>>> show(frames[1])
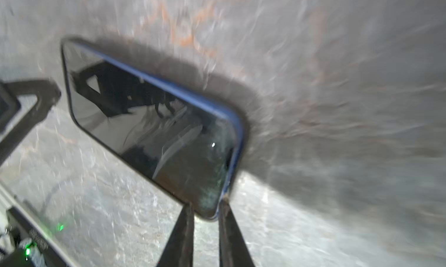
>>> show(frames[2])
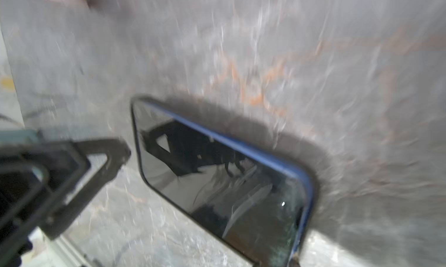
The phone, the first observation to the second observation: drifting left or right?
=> right
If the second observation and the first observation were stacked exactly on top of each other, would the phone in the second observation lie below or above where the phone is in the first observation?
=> below
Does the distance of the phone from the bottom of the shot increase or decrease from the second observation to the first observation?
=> increase
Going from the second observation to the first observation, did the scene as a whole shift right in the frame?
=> no
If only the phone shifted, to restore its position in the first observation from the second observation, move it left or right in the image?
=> left
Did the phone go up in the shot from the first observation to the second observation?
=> no
